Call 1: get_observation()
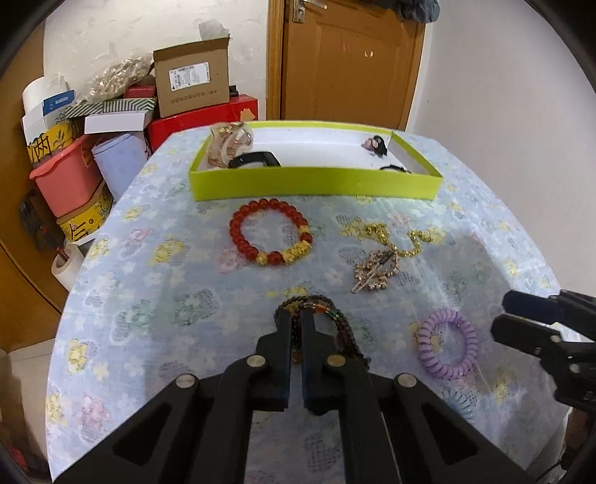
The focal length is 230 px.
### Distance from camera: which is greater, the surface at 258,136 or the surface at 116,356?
the surface at 258,136

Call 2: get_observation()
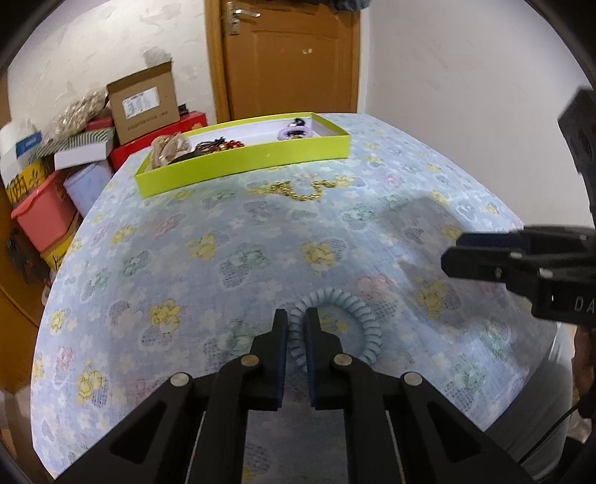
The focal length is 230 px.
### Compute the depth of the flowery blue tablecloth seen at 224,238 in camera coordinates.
about 18.0 centimetres

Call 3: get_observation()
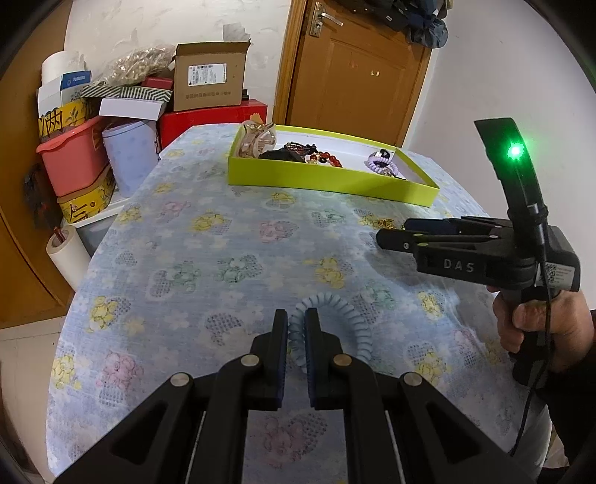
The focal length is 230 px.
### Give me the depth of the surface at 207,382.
about 7.0 centimetres

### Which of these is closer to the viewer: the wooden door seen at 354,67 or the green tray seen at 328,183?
the green tray

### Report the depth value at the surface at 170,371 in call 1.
about 10.8 centimetres

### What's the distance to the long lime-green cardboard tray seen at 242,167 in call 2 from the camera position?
about 25.6 centimetres

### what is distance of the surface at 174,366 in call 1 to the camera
about 11.1 centimetres

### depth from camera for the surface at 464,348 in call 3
about 13.6 centimetres

